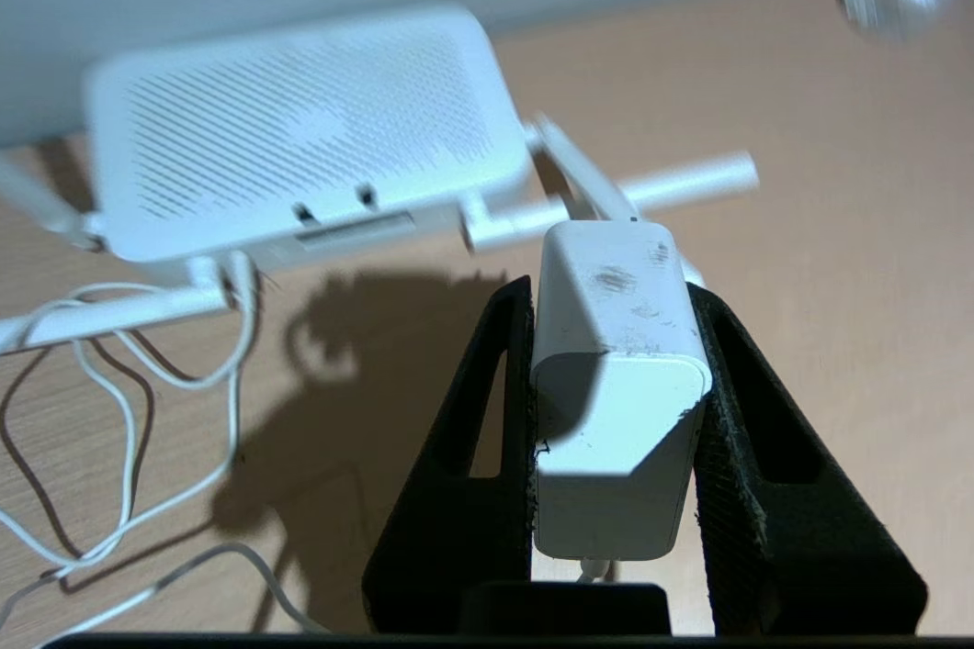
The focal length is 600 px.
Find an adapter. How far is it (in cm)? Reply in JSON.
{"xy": [614, 392], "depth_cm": 9.7}
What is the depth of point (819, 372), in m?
0.31
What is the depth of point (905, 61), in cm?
38.3
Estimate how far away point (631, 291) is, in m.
0.10
